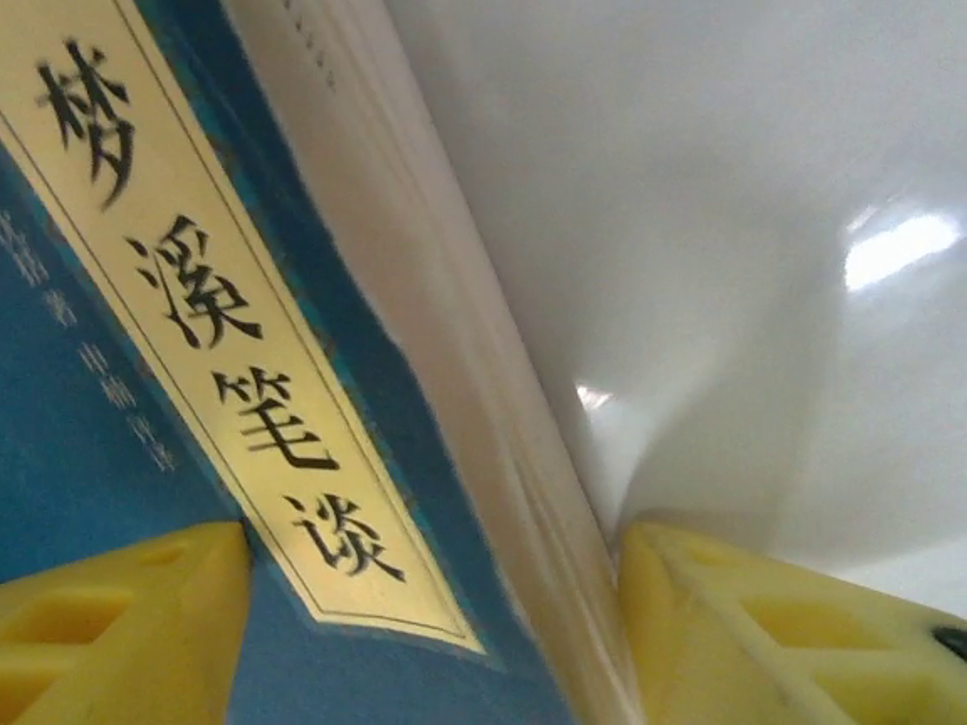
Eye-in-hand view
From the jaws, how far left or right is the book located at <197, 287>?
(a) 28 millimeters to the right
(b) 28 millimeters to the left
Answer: (b)
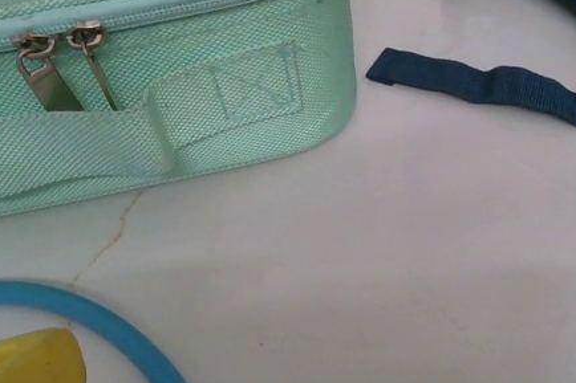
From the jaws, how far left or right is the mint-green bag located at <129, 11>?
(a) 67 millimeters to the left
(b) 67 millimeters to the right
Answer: (a)
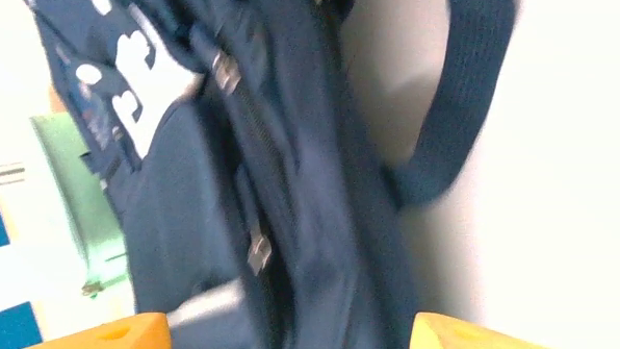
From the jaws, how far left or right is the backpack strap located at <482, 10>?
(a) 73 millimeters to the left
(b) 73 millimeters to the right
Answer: (b)
